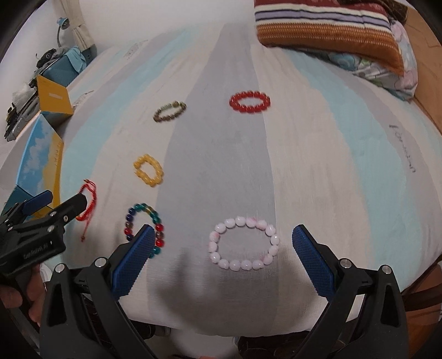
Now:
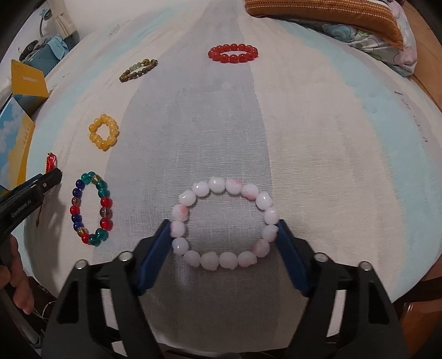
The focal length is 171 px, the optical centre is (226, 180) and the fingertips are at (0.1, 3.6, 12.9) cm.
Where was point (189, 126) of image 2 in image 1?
[219, 175]
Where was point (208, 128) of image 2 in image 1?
[233, 178]
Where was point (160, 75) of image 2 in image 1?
[190, 121]
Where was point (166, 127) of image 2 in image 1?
[202, 174]
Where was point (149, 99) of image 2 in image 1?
[184, 146]
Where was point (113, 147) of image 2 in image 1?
[160, 184]
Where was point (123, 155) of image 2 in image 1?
[170, 193]
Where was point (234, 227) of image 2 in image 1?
[251, 246]
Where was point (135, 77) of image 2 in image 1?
[168, 120]
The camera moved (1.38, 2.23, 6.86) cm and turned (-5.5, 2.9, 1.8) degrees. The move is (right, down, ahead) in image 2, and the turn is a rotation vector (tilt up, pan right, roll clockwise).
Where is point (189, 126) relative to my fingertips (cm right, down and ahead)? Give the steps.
Match in image 1: (219, 175)
Lens distortion: too large to triangulate
Estimated depth ~ 14.6 cm
Right of the camera ~ -3.3 cm
Down from the camera ~ -4.8 cm
From the fingertips = (right, down, depth) - fingertips = (-3.3, -4.8, 14.6) - (0.1, 3.6, 12.9) = (-3.4, -8.4, 1.7) cm
Would the fingertips close on that exact spot? no
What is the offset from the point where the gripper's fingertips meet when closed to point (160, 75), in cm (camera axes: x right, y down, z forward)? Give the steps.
Match in image 1: (190, 121)
Lens distortion: too large to triangulate
Estimated depth ~ 19.0 cm
Right of the camera ~ -9.1 cm
Down from the camera ~ -14.4 cm
From the fingertips = (right, down, depth) - fingertips = (-9.1, -14.4, 19.0) - (0.1, 3.6, 12.9) = (-9.2, -18.0, 6.1) cm
Would the fingertips close on that exact spot? no
